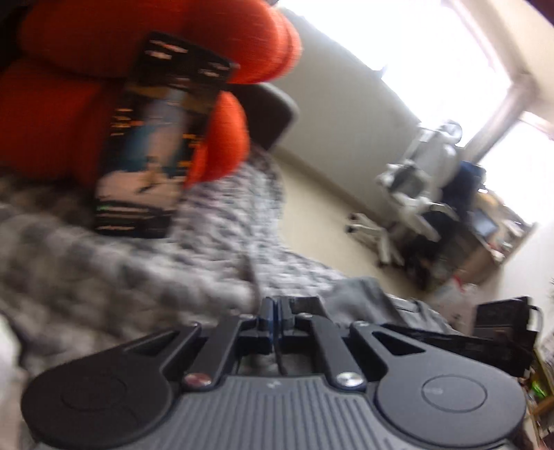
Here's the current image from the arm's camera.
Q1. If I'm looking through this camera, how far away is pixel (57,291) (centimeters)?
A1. 12 cm

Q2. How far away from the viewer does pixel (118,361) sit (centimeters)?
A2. 6 cm

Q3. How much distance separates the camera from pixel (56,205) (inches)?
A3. 6 in

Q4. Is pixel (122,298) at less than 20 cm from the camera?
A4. Yep

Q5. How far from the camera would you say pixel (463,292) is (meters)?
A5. 1.52 m

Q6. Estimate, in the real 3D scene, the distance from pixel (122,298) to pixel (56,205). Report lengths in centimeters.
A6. 11 cm

